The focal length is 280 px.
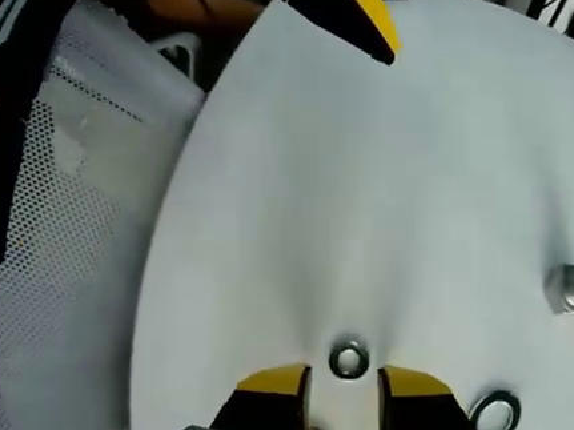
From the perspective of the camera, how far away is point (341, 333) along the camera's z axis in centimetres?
12.3

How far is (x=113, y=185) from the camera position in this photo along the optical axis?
16.3cm

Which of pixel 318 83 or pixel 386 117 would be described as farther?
pixel 318 83

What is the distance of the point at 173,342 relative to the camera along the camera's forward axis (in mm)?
139

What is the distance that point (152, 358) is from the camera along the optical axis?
13.7 cm

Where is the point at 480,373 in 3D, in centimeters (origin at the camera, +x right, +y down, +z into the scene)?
(9.3, 7.7, 9.9)

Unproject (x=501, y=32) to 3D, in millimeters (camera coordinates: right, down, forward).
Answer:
(220, -215, 194)

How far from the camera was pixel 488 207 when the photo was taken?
0.13 meters

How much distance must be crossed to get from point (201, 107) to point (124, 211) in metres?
0.10

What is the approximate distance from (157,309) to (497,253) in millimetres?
195

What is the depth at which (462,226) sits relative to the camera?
0.426 feet

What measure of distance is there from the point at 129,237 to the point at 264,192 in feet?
0.33

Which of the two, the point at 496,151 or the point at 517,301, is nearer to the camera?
the point at 517,301

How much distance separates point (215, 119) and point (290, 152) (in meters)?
0.07

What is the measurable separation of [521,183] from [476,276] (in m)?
0.07

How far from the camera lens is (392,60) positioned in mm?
83

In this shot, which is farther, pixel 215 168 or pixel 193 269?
pixel 215 168

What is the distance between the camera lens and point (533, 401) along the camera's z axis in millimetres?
82

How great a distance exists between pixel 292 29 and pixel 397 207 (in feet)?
0.66

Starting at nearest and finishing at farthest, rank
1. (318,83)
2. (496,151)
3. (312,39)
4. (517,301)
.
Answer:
(517,301)
(496,151)
(318,83)
(312,39)

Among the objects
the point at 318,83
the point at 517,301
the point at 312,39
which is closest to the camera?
the point at 517,301

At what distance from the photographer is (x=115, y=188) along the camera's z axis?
164 mm

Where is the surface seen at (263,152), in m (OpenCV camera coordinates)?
(-0.015, -0.039, 0.172)
